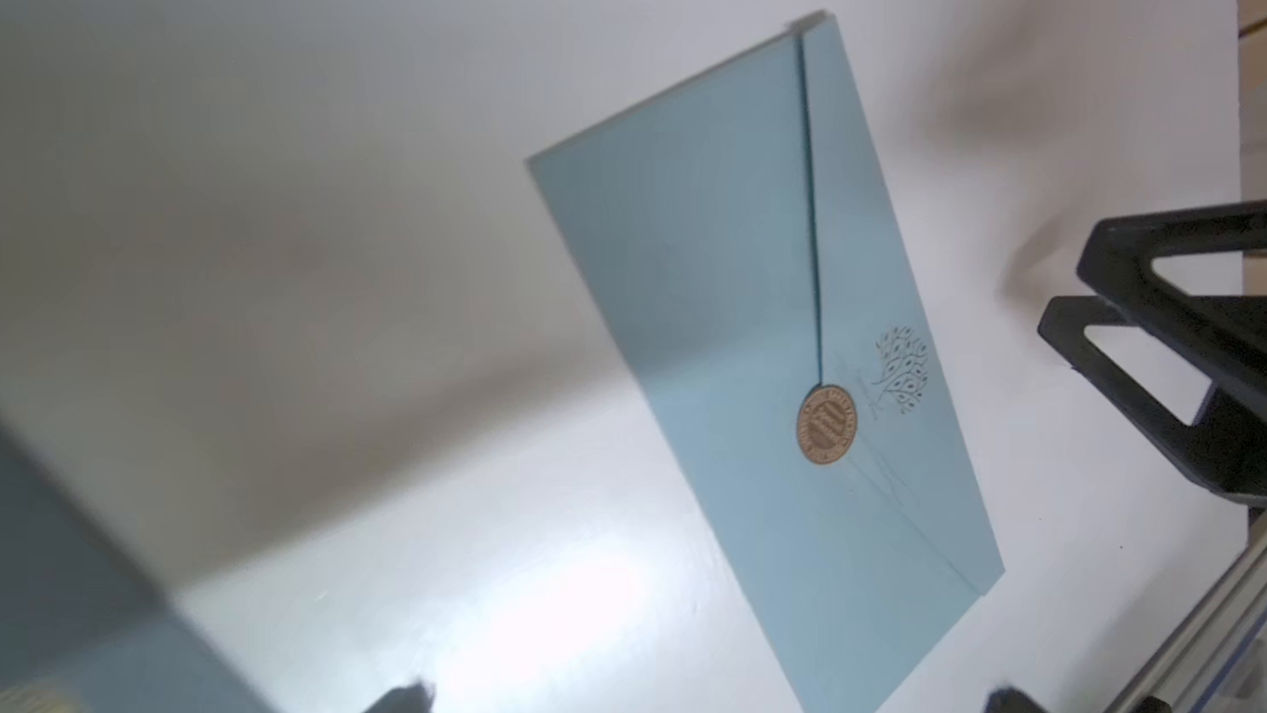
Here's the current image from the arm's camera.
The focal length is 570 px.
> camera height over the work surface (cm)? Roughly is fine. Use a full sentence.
The camera is 15 centimeters above the work surface.
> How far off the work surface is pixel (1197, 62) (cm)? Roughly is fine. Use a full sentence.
Measured up from the work surface, pixel (1197, 62) is at 0 centimeters.
